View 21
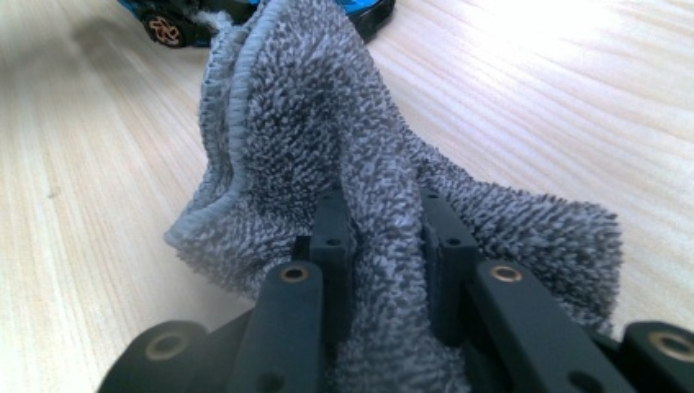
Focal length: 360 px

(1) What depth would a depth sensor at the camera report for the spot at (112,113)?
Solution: 175 mm
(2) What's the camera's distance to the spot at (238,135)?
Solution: 93 mm
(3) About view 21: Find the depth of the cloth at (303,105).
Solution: 97 mm
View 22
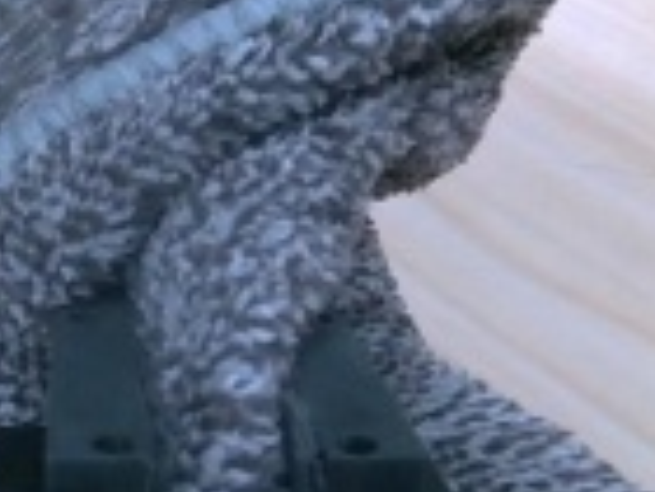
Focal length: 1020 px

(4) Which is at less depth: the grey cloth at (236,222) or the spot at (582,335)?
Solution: The grey cloth at (236,222)
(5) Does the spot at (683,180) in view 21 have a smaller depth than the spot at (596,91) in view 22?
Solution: Yes
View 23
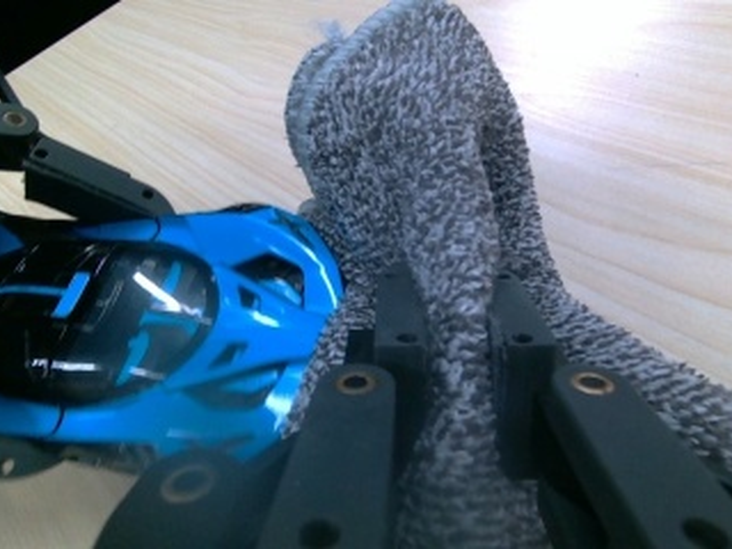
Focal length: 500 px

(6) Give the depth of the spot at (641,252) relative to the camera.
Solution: 164 mm
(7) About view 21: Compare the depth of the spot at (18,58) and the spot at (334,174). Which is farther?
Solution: The spot at (18,58)
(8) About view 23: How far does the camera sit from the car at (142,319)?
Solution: 115 mm
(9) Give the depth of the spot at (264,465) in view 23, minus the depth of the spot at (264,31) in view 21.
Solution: -31 mm
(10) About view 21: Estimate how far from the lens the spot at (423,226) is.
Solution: 83 mm
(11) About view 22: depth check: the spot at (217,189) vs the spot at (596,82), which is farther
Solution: The spot at (596,82)
